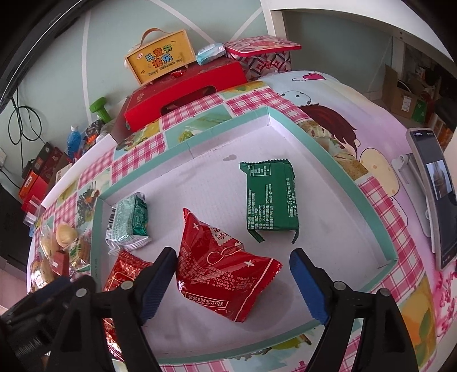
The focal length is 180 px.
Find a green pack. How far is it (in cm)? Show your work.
Position in the image: (271, 197)
Endpoints: (246, 204), (296, 200)
Span in pixels = √((296 − 246)² + (204 − 200)²) = 50 px
True span ≈ 4.1 cm
Depth = focal length × true span / span in pixels = 180 × 4.1 / 50 = 14.8 cm
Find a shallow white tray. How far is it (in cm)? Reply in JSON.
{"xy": [333, 205], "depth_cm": 14.8}
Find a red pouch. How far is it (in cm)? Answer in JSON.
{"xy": [225, 274], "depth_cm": 9.5}
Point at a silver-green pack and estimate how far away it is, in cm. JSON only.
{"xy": [128, 223], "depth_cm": 17.1}
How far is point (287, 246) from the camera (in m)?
0.143
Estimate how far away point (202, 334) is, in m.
0.121
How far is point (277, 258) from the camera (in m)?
0.141
